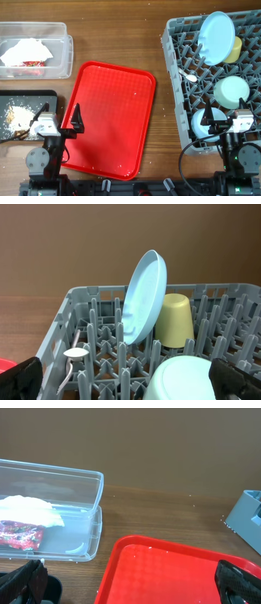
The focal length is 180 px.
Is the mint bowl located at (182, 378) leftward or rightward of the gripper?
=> right
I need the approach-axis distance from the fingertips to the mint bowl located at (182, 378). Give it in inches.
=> 2.9 inches
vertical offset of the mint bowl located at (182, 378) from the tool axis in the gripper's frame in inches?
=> 3.6 inches down
